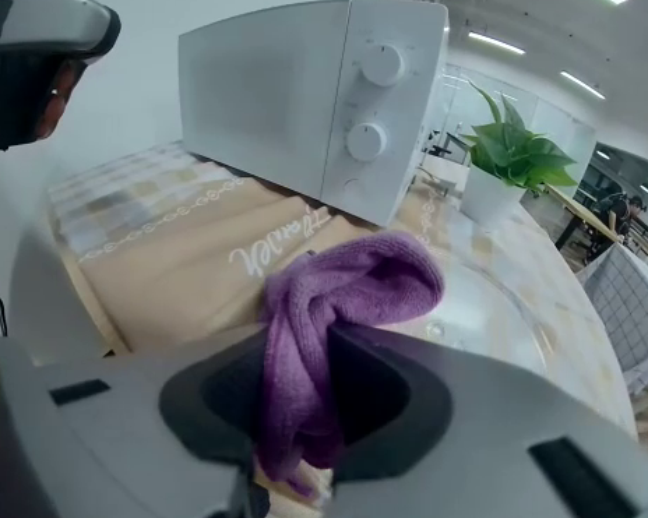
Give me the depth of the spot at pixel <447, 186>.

0.410 m.

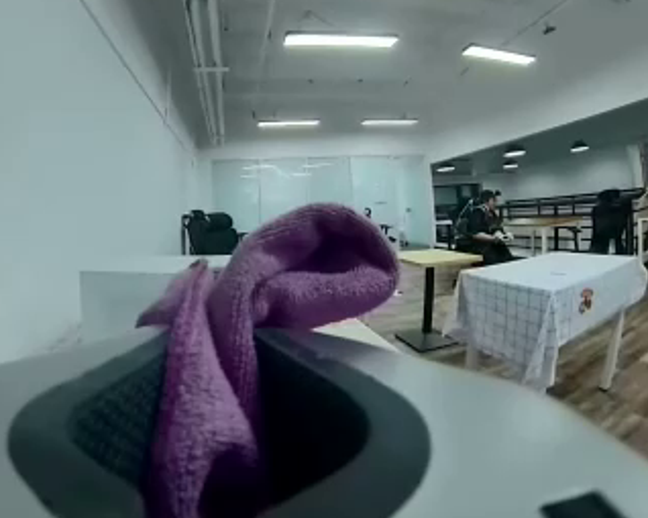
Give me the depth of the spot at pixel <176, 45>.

2.781 m.

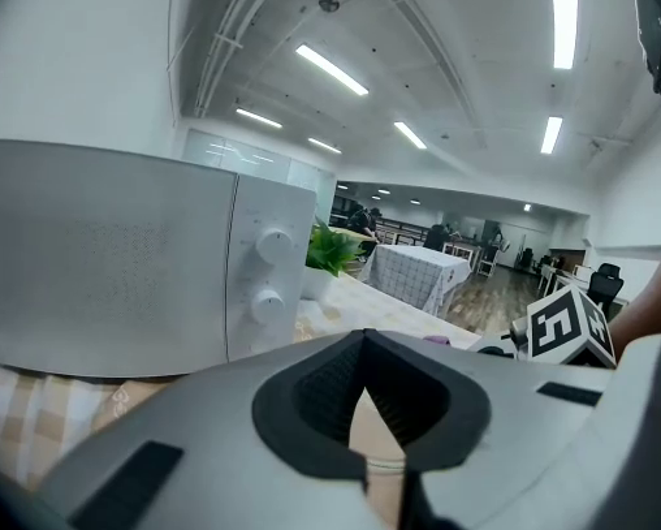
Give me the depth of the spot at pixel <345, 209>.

5.868 m.

